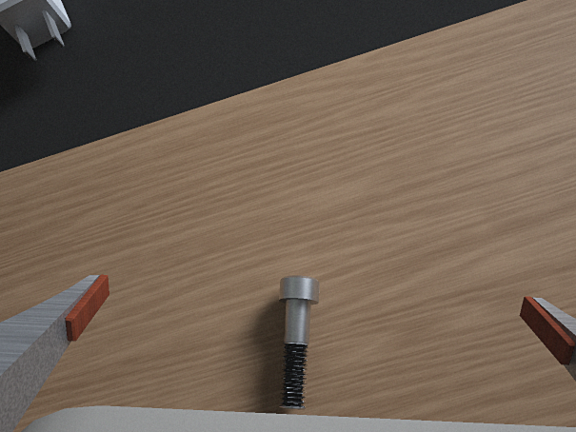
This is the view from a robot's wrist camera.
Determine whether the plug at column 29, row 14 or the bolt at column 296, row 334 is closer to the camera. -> the bolt
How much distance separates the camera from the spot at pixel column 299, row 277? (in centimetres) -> 14.6 cm
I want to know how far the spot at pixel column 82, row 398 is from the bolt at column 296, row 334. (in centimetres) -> 7.4 cm
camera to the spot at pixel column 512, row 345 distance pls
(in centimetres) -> 14.2 cm
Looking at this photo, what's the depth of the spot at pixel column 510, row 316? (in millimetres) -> 145 mm
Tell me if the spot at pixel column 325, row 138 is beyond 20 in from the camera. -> no
